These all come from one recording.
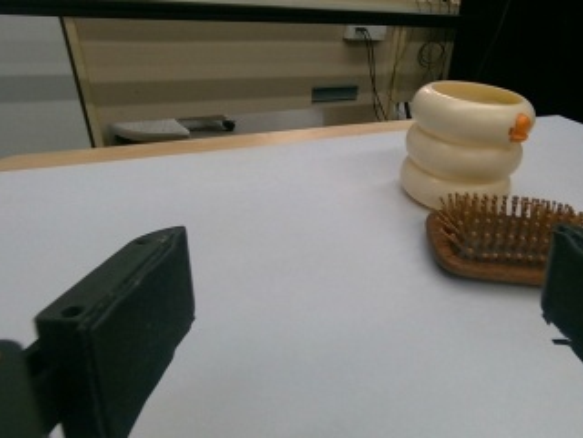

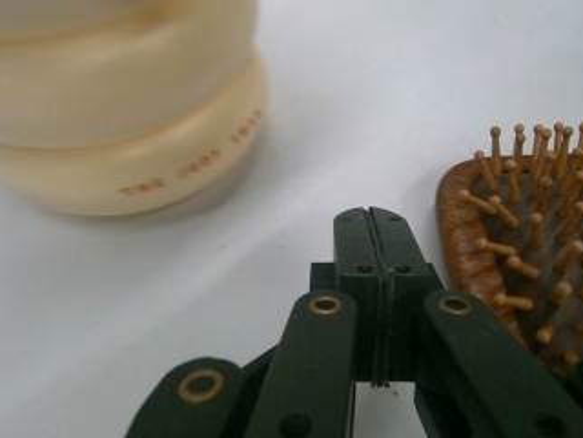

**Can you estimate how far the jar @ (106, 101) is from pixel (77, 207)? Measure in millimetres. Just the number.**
50

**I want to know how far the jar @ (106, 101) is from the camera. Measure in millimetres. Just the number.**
102

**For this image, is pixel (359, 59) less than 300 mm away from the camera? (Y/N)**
Y

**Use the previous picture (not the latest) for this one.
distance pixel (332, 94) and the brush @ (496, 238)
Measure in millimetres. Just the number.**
1462

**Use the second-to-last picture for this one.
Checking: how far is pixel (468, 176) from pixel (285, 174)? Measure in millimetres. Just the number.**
177

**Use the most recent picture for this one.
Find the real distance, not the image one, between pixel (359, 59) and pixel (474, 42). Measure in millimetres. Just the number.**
63

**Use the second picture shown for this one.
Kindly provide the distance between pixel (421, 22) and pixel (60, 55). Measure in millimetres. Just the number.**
184

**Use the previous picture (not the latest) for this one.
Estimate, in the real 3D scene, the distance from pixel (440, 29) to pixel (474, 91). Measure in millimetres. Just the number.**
1513

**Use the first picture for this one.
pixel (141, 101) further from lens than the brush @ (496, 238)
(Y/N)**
Y

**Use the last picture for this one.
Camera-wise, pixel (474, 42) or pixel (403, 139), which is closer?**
pixel (403, 139)

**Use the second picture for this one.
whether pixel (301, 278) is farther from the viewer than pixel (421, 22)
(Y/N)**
N

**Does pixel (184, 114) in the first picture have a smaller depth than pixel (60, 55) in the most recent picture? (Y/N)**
N

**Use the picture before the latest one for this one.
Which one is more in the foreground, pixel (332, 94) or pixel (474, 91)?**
pixel (474, 91)

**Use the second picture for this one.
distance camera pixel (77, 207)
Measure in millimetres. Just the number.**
136

